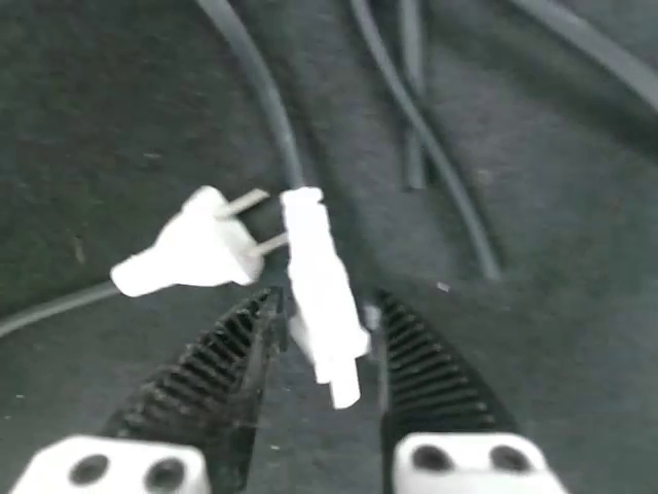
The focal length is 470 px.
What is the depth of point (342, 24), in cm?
9.9
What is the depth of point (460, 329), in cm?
13.6
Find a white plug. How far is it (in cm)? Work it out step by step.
Position in the image: (204, 247)
Endpoints: (191, 196), (201, 285)
Size in the image = √((201 - 191)² + (285 - 196)²) = 90 px
Actual size ≈ 2.3 cm
Distance from the camera = focal length × actual size / size in the image = 470 × 2.3 / 90 = 12.0 cm
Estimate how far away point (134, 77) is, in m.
0.105
